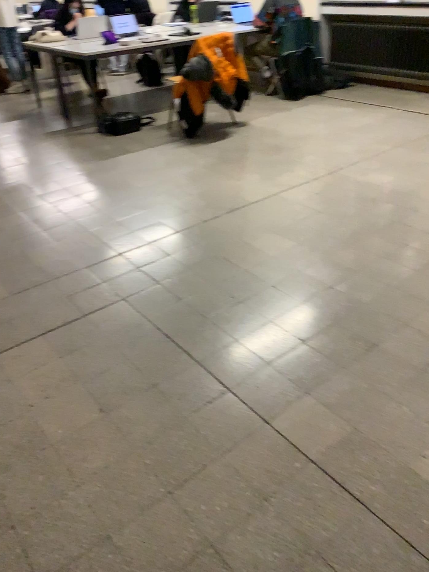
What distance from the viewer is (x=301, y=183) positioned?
3.45m

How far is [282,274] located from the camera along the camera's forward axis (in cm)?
243

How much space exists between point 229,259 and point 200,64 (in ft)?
8.29

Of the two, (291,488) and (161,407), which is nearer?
(291,488)

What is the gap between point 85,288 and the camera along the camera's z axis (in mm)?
2421

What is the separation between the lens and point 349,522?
134cm

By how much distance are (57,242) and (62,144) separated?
2085 mm

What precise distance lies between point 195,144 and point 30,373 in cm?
297

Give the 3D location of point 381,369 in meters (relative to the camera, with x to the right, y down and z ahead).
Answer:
(0.63, 0.31, 1.84)

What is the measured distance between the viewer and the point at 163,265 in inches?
101

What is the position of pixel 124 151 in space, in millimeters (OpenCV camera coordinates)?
(-793, -1188, 4283)

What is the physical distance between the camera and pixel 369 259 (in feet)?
8.26

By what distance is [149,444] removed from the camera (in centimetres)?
160

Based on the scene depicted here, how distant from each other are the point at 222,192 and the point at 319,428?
210 centimetres

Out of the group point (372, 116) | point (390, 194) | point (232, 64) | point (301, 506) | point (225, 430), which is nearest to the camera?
point (301, 506)

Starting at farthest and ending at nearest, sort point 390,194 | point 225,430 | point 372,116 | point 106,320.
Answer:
point 372,116 → point 390,194 → point 106,320 → point 225,430

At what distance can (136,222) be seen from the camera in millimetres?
3029

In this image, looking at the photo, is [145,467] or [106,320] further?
[106,320]

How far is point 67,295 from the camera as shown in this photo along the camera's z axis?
2.38 metres

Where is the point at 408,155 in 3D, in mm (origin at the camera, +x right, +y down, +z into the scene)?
(1535, -1029, 3836)

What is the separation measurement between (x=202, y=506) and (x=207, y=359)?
0.63 meters

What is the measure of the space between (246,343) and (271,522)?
77 centimetres

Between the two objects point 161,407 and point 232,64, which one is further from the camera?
point 232,64
